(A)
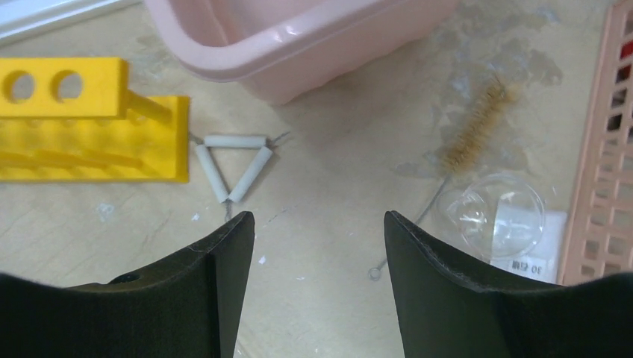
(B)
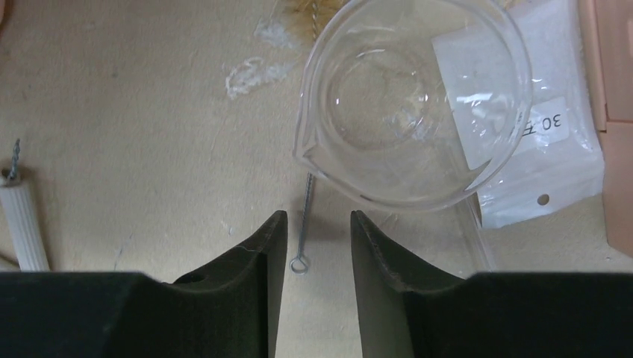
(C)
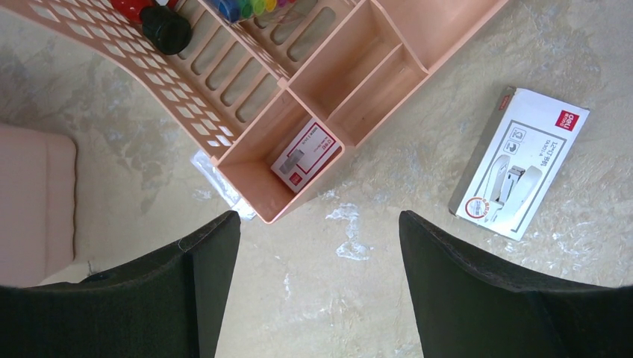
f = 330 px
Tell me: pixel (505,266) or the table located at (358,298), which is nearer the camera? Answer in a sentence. It's pixel (505,266).
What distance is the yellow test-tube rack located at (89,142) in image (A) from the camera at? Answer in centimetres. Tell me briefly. Close to 28.0 cm.
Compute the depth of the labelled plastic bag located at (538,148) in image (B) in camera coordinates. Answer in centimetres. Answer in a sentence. That's 14.8 cm.
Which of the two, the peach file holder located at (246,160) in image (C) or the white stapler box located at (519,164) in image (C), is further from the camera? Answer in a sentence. The more distant is the peach file holder.
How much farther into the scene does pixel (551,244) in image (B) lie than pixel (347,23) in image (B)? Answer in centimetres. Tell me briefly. Roughly 2.4 cm.
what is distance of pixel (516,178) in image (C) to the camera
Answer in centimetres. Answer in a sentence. It's about 24.7 cm away.
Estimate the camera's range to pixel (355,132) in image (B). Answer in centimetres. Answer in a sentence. Pixel (355,132) in image (B) sits about 15.1 cm away.
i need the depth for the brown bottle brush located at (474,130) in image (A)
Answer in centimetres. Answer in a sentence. The depth is 28.4 cm.
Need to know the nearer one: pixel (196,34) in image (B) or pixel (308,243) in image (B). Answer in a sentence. I'd say pixel (196,34) in image (B).
